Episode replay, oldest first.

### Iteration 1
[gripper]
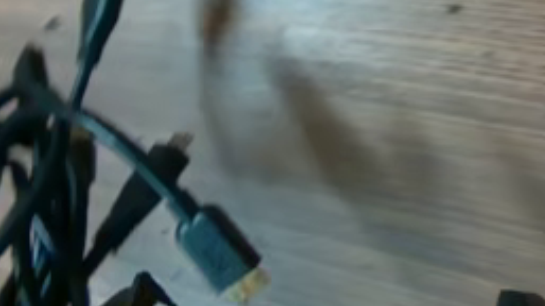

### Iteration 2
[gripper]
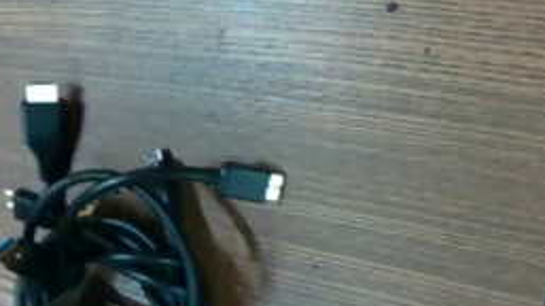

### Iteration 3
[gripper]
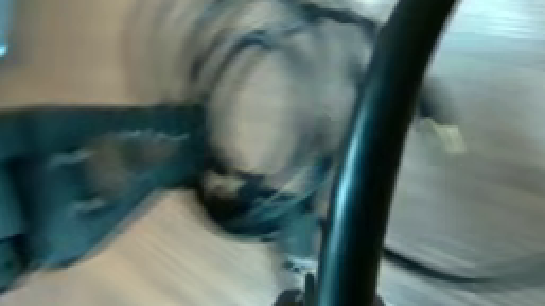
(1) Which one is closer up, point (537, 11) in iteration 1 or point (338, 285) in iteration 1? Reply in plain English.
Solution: For point (537, 11) in iteration 1 versus point (338, 285) in iteration 1, closer to the camera is point (537, 11) in iteration 1.
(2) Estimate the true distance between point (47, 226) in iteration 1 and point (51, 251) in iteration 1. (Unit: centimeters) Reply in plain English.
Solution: The real-world distance between point (47, 226) in iteration 1 and point (51, 251) in iteration 1 is approximately 0.9 cm.
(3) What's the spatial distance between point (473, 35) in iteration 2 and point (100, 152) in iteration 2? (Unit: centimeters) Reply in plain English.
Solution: The distance separating point (473, 35) in iteration 2 and point (100, 152) in iteration 2 is roughly 19.3 cm.
